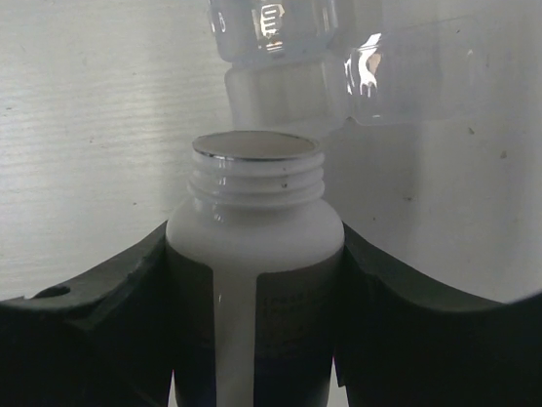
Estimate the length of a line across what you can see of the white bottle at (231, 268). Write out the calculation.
Real size ≈ 4.3 cm
Opposite edges: (170, 268), (337, 268)
Size in the image = 337 − 170 = 167 px
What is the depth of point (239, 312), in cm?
9.0
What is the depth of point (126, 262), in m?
0.09
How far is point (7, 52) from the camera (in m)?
0.15
